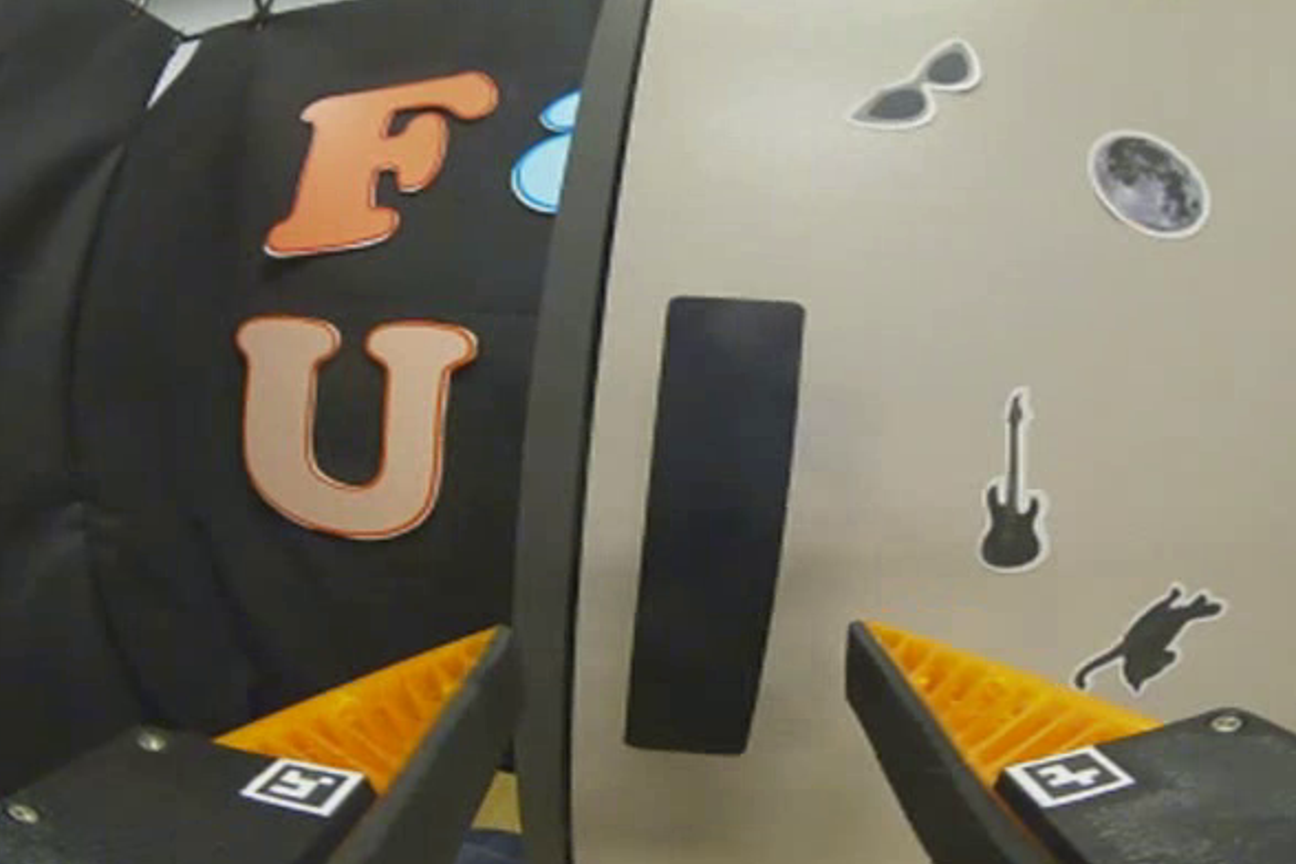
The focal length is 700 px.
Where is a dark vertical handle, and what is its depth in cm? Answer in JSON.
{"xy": [732, 340], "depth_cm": 19.6}
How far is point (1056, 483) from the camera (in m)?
0.177
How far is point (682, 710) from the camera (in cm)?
17.8
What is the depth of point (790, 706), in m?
0.175
